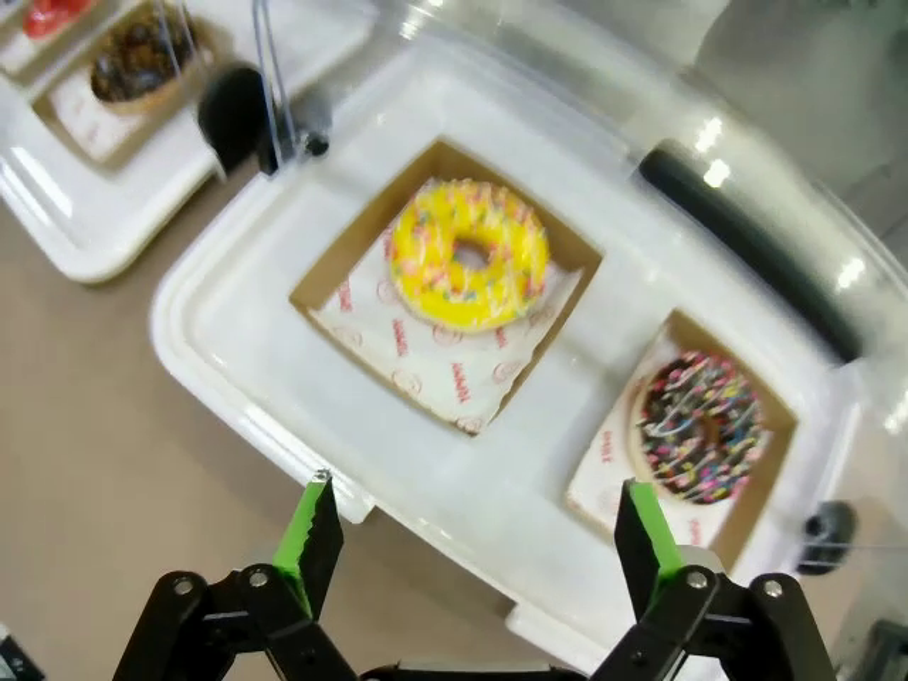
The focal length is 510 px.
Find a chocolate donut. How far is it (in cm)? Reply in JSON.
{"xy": [701, 432], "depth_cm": 28.0}
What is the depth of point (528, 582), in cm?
26.9
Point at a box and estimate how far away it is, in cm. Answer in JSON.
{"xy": [443, 162], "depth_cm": 30.4}
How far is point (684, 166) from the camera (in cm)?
12.5
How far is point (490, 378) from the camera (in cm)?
29.0
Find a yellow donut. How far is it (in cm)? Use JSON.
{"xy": [451, 294], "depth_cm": 28.0}
